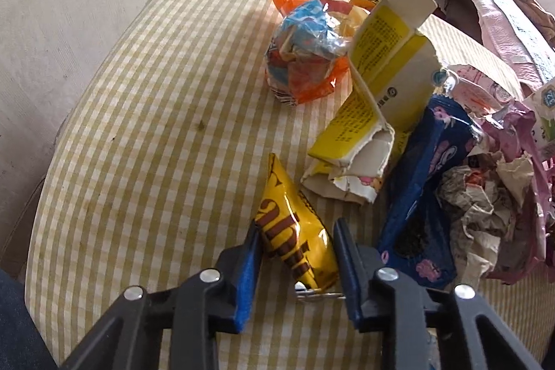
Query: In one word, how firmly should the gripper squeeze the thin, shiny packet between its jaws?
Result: Gently
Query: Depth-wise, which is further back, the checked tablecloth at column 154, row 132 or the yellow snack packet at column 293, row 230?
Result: checked tablecloth
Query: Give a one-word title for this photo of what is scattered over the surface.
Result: Litter
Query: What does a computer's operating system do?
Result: It manages the computer's hardware and lets other programs run on it.
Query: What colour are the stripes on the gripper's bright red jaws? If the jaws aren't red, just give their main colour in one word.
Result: Black
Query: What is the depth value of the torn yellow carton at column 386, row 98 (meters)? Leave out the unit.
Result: 0.137
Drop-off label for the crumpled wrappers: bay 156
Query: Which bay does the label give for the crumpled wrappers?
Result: The label says the crumpled wrappers go to bay 156.
